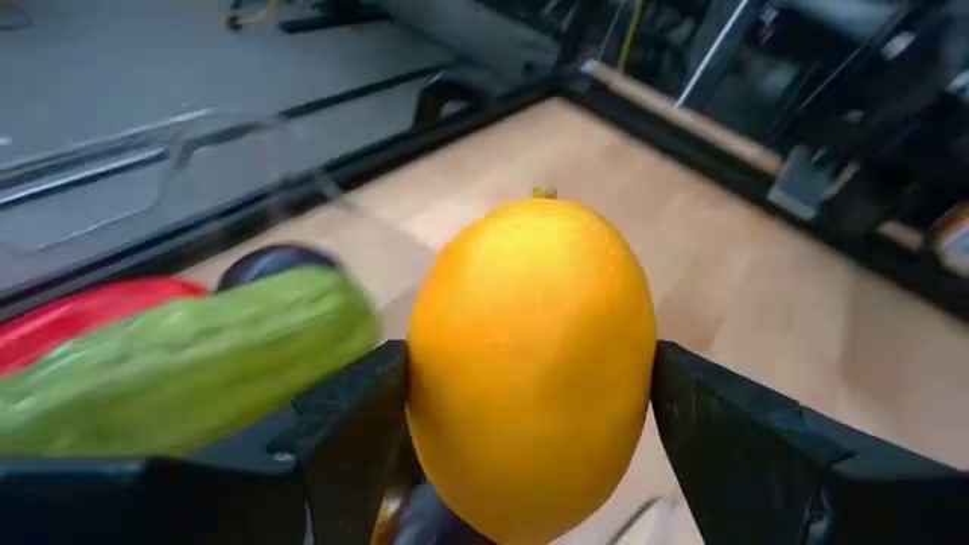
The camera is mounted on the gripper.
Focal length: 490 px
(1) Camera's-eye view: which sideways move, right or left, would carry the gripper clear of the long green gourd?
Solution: right
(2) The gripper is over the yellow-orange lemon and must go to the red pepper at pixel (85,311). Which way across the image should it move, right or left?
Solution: left
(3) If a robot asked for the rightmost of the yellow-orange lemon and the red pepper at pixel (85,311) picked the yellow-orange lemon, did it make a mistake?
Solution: no
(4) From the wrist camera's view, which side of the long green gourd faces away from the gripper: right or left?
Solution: left
